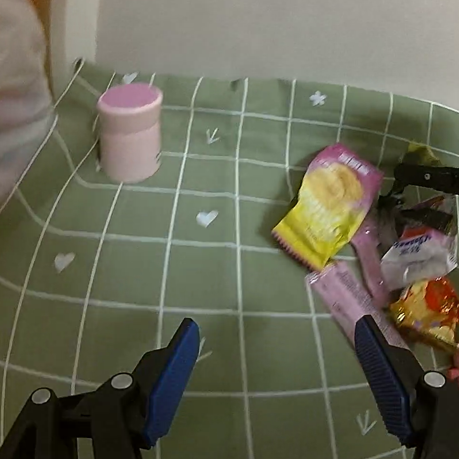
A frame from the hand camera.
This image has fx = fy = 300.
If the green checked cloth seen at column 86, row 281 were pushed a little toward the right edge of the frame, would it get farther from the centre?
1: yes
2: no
2
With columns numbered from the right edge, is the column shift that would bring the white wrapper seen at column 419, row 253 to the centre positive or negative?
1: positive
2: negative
1
